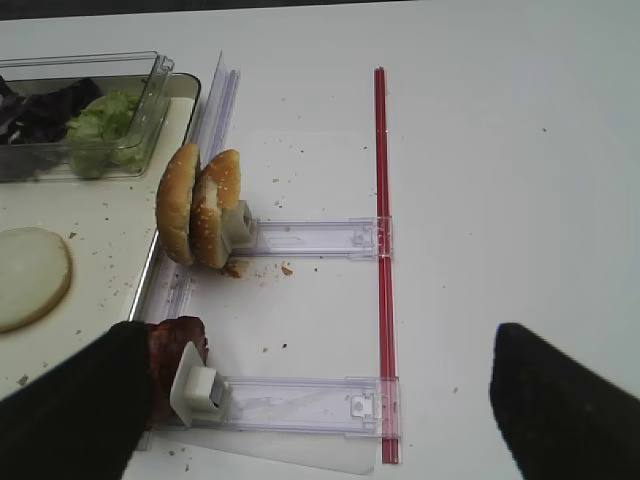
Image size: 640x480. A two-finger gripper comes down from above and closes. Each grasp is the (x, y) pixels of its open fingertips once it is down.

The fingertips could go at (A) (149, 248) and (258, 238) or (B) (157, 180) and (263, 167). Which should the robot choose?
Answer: B

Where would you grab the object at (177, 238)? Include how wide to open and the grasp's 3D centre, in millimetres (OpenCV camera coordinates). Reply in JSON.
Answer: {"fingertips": [[153, 202], [256, 194]], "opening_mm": 76, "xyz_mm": [-87, -19, 358]}

